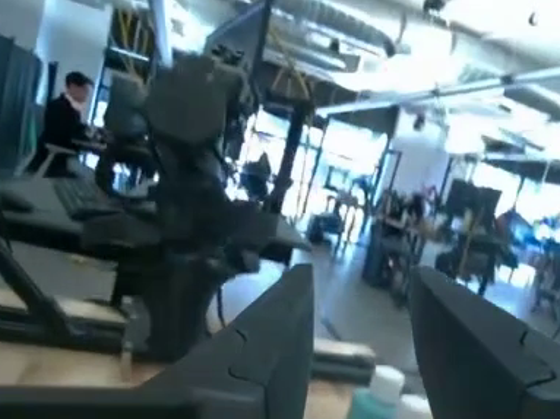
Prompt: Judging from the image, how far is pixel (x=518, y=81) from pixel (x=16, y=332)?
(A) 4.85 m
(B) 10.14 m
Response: A

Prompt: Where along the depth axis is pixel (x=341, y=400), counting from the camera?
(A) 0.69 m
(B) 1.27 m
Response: A

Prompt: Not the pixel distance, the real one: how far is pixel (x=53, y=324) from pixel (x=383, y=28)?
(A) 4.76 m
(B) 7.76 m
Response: A

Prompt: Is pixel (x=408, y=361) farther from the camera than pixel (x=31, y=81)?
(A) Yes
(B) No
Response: B

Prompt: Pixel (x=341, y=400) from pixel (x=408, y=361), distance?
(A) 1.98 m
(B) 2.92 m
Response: B

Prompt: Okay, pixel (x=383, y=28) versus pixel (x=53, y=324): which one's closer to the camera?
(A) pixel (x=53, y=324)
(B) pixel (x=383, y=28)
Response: A

